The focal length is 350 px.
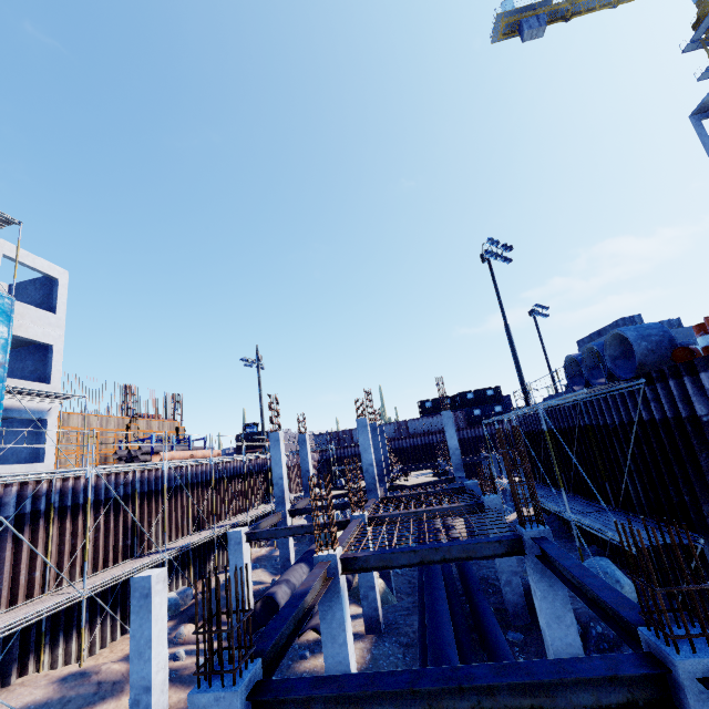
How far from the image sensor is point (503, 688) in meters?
3.72

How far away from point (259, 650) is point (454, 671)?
2724mm

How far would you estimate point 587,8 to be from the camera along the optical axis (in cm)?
4406

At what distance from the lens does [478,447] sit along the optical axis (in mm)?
45719

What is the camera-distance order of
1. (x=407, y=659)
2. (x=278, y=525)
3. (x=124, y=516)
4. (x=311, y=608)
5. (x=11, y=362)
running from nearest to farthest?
(x=311, y=608) < (x=407, y=659) < (x=124, y=516) < (x=278, y=525) < (x=11, y=362)

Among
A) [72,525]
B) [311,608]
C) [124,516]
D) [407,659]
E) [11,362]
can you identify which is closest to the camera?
[311,608]

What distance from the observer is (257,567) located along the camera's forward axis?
69.3ft

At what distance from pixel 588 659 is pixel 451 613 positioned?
8.48m

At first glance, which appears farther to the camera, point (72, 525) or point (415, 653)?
point (72, 525)

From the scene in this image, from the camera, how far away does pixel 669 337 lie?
35.0ft

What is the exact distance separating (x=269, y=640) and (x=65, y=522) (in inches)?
498

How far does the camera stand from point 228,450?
49.5 meters

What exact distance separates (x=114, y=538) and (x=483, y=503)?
15.4 metres

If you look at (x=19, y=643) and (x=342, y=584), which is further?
(x=19, y=643)

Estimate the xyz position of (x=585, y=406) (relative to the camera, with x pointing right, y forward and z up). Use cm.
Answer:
(877, 1345, -195)

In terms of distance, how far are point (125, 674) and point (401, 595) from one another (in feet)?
37.7

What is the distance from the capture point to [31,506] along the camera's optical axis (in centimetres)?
1231

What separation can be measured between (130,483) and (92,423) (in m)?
6.88

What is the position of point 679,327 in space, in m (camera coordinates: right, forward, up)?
(15.29, 16.67, 1.28)

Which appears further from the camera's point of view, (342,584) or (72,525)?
(72,525)

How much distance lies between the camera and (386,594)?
649 inches

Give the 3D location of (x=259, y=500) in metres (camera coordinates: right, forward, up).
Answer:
(-7.75, 29.02, -11.92)

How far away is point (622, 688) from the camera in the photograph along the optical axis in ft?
11.7
